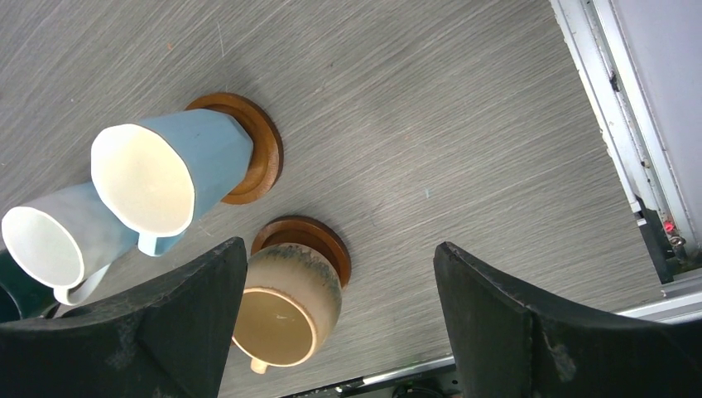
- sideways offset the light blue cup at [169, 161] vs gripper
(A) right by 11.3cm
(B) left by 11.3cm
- B
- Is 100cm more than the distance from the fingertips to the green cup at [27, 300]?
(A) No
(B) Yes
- B
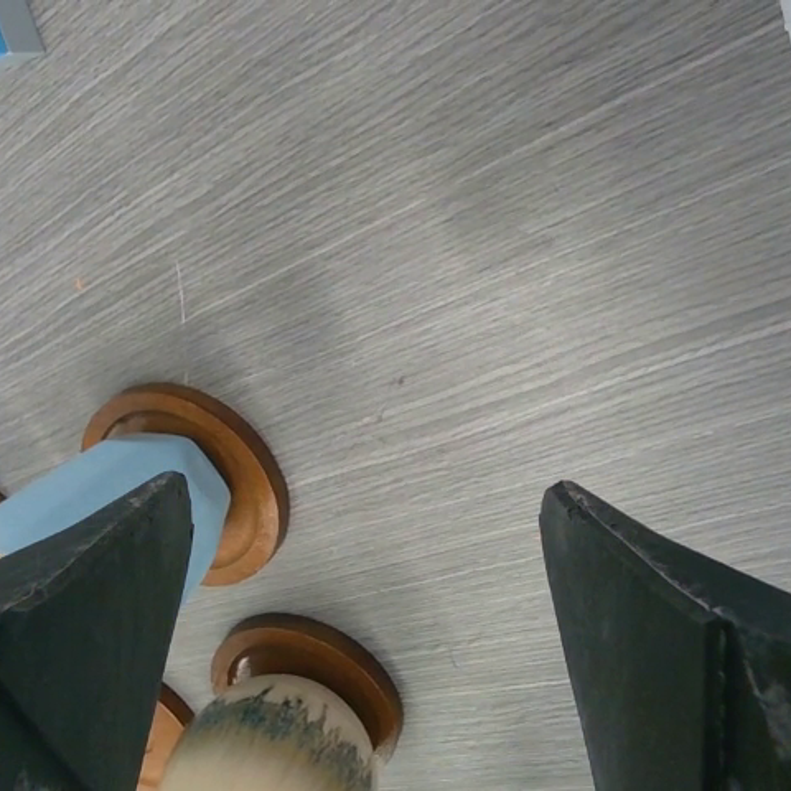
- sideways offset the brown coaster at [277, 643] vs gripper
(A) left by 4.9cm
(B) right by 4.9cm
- A
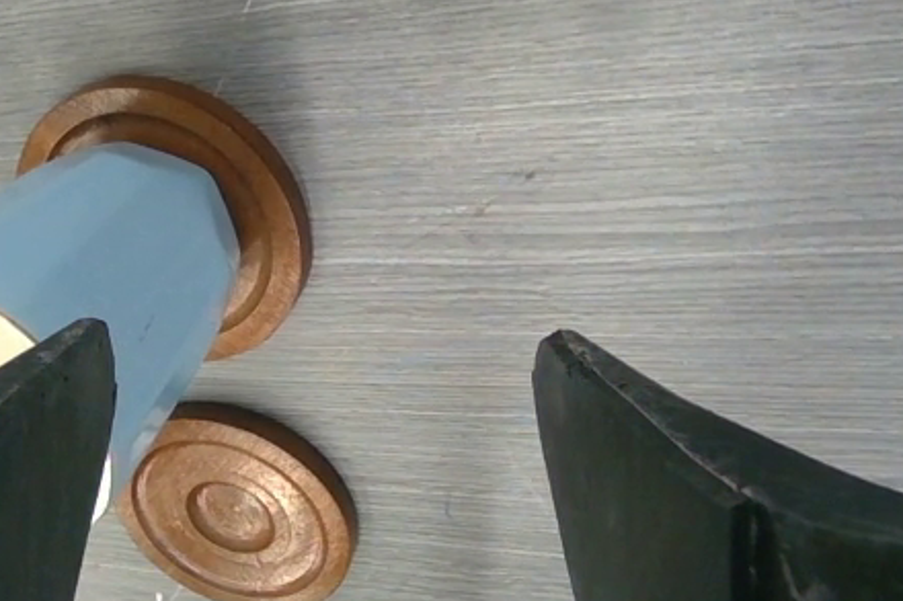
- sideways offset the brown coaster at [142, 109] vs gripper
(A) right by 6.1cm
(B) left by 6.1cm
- B
